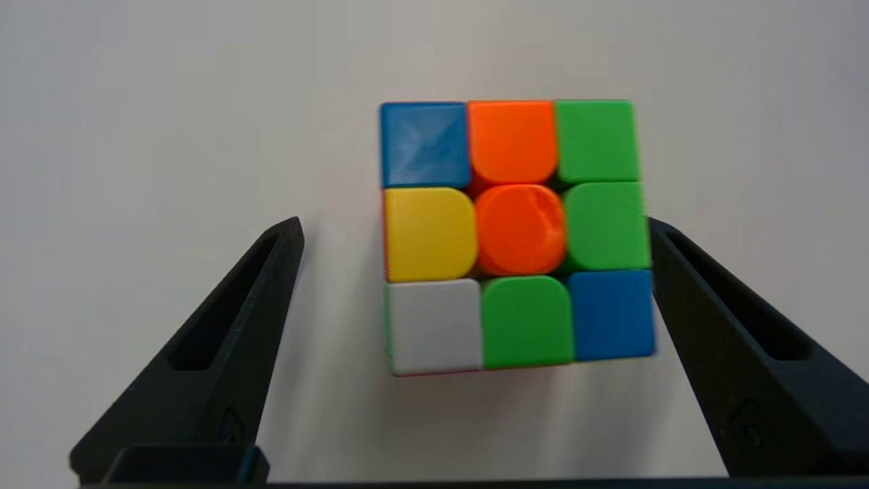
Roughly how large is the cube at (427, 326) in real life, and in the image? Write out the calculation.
Real size ≈ 1.8 cm
Edge pixels: (387, 329), (480, 324)
Size in pixels = √((480 − 387)² + (329 − 324)²) = 93 px
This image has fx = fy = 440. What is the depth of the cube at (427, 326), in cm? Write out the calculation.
Distance from the camera = focal length × real size / size in pixels = 440 × 1.8 / 93 = 8.5 cm
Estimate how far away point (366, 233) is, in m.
0.15
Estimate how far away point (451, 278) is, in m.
0.09
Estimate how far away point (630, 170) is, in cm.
9.3
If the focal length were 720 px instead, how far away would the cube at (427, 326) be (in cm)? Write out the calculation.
Distance from the camera = focal length × real size / size in pixels = 720 × 1.8 / 93 = 13.9 cm
